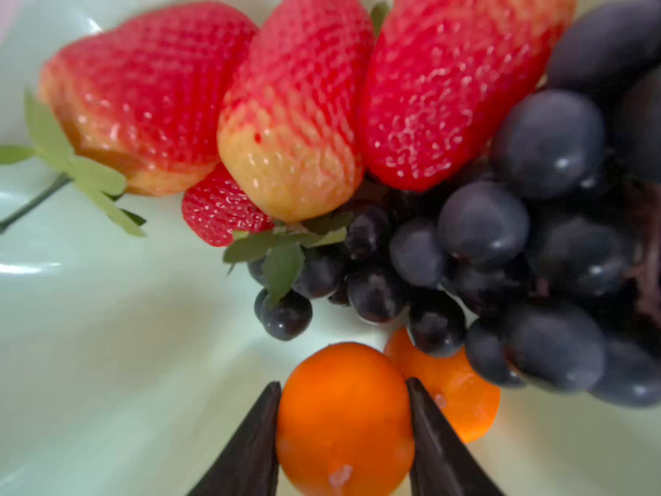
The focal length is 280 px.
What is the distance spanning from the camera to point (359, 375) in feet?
0.27

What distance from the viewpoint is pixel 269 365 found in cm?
13.2

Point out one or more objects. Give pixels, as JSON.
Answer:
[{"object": "fruit bowl", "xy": [86, 321]}]

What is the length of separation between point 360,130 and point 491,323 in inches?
2.23

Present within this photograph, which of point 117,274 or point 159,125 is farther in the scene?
point 117,274

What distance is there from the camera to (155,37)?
0.217ft

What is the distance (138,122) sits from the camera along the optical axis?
0.217 feet

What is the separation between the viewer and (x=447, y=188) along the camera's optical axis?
76 millimetres

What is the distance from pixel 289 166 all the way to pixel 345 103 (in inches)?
0.77

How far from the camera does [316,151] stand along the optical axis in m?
0.07

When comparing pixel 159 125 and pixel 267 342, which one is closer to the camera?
pixel 159 125

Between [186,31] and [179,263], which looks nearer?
[186,31]

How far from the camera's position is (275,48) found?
6.4 centimetres

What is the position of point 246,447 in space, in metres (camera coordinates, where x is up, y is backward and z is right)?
(-0.044, -0.069, -0.020)

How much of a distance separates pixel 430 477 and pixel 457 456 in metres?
0.01

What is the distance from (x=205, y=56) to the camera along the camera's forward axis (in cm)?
6.9

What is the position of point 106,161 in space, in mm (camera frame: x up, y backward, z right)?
(19, -68, -53)

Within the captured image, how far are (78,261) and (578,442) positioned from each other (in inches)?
6.63
